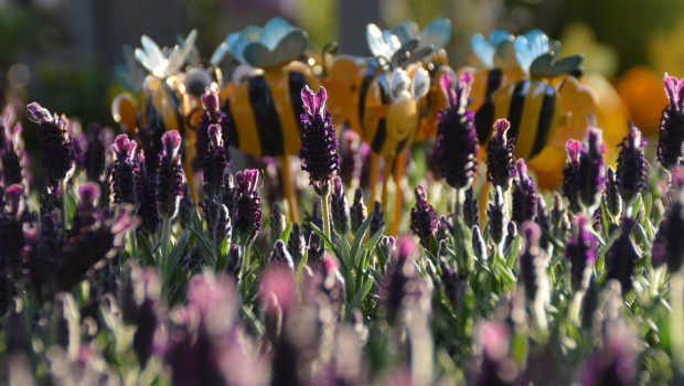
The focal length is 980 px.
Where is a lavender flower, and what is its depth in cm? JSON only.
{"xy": [457, 135], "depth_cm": 47.9}
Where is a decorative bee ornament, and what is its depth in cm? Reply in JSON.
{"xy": [267, 93], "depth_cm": 62.9}
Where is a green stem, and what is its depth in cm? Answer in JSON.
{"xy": [64, 204], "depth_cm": 55.8}
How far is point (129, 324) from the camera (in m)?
0.429
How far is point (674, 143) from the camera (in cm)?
54.3
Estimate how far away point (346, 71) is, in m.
0.666
